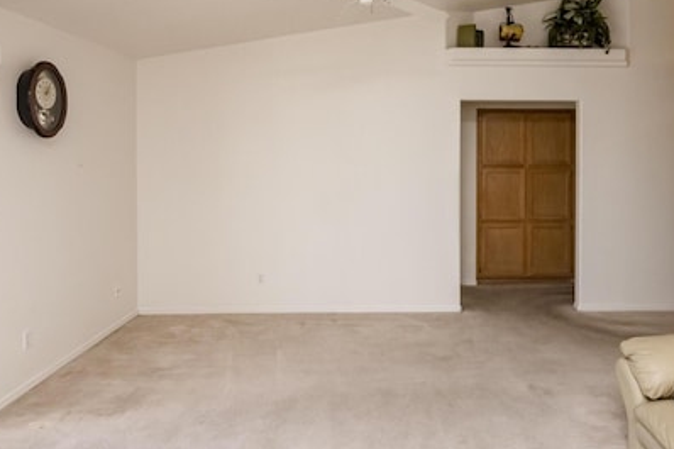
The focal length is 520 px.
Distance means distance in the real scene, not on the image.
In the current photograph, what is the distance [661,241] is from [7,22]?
5.76 metres

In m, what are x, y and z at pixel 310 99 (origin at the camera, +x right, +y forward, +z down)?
(-0.26, 5.16, -1.27)

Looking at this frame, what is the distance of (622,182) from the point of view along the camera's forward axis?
4979mm

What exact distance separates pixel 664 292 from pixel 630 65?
231 centimetres

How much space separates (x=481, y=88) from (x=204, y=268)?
3315mm

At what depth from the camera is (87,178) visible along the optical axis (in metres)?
4.40

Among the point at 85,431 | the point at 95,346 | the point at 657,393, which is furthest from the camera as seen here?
the point at 95,346

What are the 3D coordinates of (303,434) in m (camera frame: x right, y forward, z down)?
(-0.17, 2.95, 1.12)

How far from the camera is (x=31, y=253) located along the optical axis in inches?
146

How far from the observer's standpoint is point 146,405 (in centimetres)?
338

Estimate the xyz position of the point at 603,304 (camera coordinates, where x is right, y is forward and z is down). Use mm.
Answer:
(2680, 5095, 791)

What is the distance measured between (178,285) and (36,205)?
189 centimetres

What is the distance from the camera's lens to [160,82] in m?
5.20

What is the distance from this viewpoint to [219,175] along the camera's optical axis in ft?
17.3

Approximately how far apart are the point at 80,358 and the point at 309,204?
2297 mm

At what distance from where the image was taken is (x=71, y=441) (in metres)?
2.99

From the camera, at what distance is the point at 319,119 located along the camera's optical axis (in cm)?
517

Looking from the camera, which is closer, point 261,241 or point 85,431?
point 85,431

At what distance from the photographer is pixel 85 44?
423 cm

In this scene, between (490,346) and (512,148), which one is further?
(512,148)

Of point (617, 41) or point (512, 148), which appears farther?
point (512, 148)

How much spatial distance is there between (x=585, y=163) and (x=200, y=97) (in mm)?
3904

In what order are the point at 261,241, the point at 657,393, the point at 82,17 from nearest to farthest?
the point at 657,393
the point at 82,17
the point at 261,241
